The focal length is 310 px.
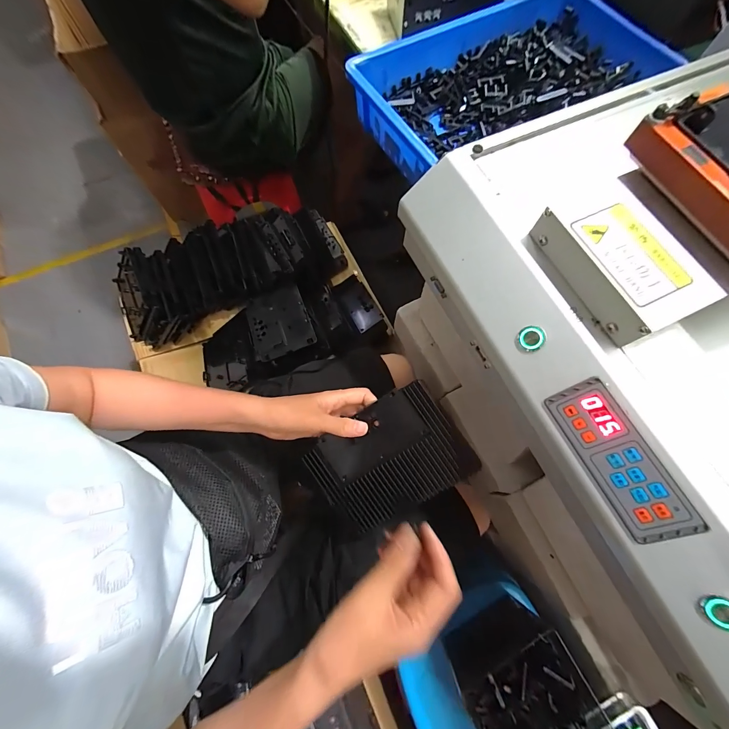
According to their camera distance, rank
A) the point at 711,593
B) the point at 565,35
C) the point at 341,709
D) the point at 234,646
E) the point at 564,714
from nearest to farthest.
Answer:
the point at 711,593 < the point at 234,646 < the point at 564,714 < the point at 565,35 < the point at 341,709

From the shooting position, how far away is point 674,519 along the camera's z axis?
0.704 feet

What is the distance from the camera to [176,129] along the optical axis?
0.787 m

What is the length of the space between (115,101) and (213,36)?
57.8cm

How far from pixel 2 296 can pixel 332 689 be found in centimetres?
182.0

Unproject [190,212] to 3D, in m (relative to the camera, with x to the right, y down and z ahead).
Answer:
(-0.762, -0.664, 1.375)

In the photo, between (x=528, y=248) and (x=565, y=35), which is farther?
(x=565, y=35)

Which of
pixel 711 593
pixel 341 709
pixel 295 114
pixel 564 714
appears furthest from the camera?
pixel 295 114

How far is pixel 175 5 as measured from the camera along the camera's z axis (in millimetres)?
538

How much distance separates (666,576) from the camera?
0.726 feet

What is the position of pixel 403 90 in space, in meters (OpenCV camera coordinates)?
(0.065, -0.454, 0.522)

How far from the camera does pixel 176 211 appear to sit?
137.1cm

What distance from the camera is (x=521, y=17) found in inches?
20.20

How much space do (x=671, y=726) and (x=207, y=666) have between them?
1.118m

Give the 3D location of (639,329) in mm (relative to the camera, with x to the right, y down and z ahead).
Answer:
(192, -24, 219)

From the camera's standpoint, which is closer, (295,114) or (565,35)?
(565,35)

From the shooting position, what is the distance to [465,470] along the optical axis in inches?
14.35

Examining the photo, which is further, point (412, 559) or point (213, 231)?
point (213, 231)

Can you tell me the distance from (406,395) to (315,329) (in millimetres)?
396

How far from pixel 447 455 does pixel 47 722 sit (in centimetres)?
34.2

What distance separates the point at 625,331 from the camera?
0.756 feet

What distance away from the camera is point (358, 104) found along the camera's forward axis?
493mm

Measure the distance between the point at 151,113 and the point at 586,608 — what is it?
64.20 inches
